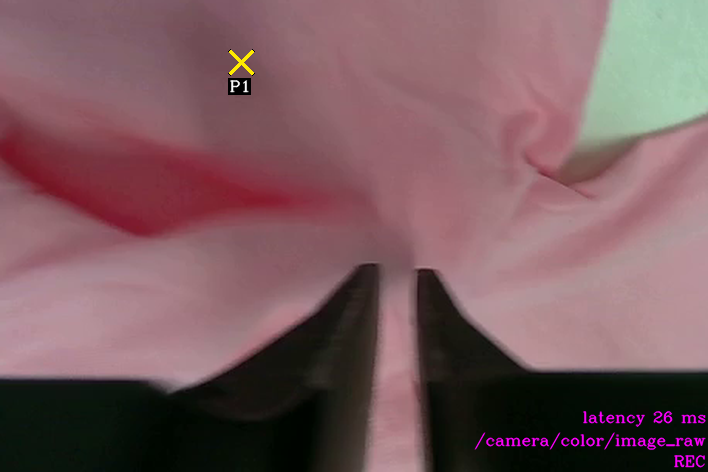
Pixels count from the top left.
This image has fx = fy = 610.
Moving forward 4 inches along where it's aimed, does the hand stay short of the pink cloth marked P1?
no
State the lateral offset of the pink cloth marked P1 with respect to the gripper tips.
left: 1.6 inches
